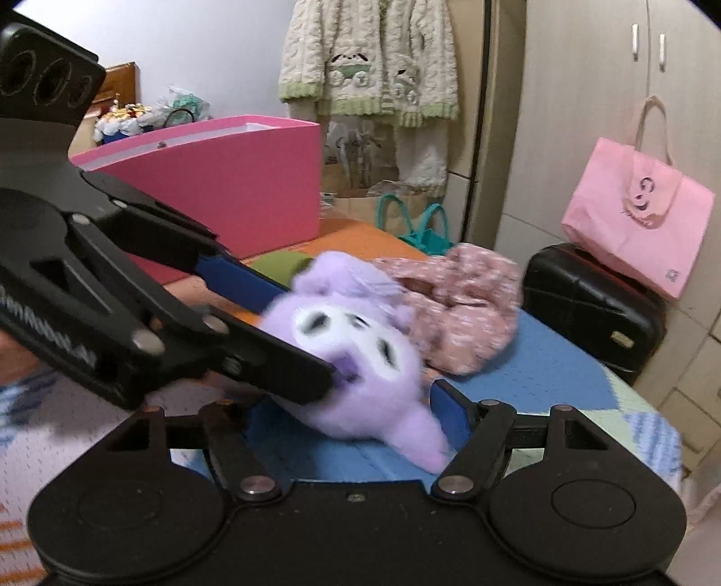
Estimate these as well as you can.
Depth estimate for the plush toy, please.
13.2 cm

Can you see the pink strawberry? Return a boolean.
false

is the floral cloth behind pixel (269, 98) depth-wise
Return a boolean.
false

